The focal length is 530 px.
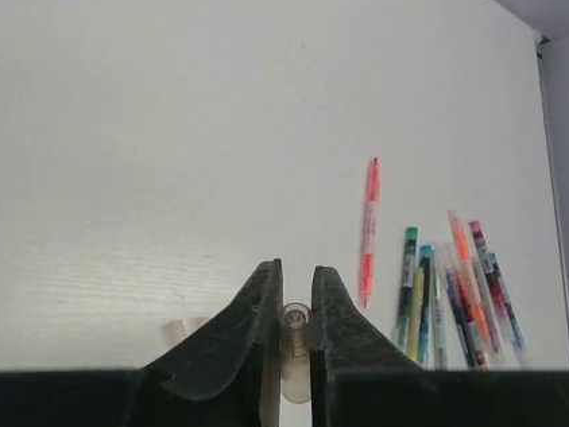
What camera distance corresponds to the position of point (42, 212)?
0.298 m

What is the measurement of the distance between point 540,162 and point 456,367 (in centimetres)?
34.4

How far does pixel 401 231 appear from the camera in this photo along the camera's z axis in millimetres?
485

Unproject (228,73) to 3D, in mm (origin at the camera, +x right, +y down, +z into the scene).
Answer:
(-41, -103, 393)

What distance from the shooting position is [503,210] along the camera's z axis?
608 mm

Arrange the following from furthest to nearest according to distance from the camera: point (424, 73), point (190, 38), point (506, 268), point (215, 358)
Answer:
point (506, 268), point (424, 73), point (190, 38), point (215, 358)

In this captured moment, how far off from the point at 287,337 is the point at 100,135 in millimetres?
244

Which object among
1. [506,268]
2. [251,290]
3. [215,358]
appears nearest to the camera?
[215,358]

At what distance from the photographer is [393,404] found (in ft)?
0.105

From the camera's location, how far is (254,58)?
0.410 m

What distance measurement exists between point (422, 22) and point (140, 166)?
1.253ft

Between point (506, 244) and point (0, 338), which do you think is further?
point (506, 244)

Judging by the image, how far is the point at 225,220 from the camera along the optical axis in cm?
36.9

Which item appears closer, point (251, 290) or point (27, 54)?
point (251, 290)

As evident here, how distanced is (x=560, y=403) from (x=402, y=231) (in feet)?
1.519

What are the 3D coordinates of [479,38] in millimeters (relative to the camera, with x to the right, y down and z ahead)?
(245, -221, 648)

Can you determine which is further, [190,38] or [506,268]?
[506,268]

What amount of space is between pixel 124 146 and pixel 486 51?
1.653 ft

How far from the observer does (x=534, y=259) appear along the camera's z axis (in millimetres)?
636

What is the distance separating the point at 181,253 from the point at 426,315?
0.802ft

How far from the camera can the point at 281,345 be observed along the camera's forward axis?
0.124 meters

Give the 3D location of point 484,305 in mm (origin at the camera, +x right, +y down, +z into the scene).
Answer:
(211, 97, 542)

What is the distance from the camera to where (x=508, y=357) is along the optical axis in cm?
56.2
